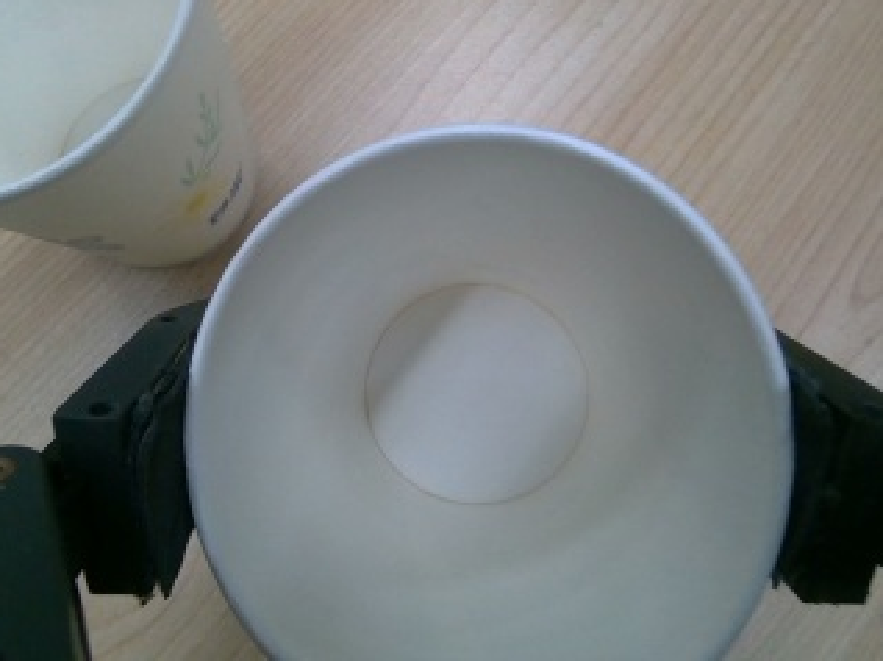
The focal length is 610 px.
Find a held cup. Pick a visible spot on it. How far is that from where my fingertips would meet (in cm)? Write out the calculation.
Where the fingertips would meet: pixel (437, 368), depth ≈ 11.4 cm
Held cup: pixel (487, 412), depth ≈ 13.3 cm
Ahead = object depth - fingertip depth = 13.3 - 11.4 = 1.9 cm
Right of the fingertips ≈ 1.3 cm
Down from the fingertips ≈ 1.1 cm
Straight-line distance = √(ahead² + right² + down²) = √(1.9² + 1.3² + 1.1²) = 2.6 cm
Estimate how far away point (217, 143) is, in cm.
12.0
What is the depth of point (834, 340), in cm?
15.5
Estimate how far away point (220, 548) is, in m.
0.075
